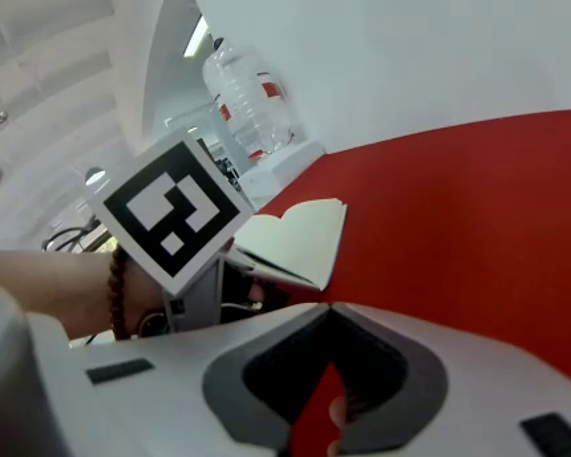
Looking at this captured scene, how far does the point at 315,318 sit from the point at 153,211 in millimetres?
97

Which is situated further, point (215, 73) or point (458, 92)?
point (215, 73)

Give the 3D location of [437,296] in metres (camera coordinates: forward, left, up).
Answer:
(0.143, -0.131, -0.066)

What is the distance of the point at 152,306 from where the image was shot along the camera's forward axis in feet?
0.417

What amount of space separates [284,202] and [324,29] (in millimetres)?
576

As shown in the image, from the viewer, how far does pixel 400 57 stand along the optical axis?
0.375 meters

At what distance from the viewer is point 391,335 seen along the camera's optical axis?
0.068 m

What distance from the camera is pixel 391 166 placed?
0.396 m

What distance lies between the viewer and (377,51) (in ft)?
1.321

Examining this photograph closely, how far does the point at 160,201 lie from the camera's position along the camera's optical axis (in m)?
0.101

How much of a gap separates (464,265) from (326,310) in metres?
0.155

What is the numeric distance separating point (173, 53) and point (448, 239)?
181.32 inches

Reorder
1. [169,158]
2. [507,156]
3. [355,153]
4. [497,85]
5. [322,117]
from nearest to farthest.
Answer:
[169,158]
[507,156]
[497,85]
[355,153]
[322,117]

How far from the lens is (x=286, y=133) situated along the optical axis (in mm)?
760

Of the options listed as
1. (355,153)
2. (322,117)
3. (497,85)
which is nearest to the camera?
(497,85)

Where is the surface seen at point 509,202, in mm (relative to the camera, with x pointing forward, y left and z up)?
(146, -262, 23)

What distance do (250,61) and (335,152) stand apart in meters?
0.488

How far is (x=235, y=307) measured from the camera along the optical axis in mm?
152

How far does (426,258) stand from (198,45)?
4.194 m

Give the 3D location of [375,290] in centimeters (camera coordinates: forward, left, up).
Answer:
(19.2, -9.0, -6.6)

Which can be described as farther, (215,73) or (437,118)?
(215,73)

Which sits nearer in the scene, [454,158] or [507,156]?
[507,156]

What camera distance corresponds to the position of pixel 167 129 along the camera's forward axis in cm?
380.0
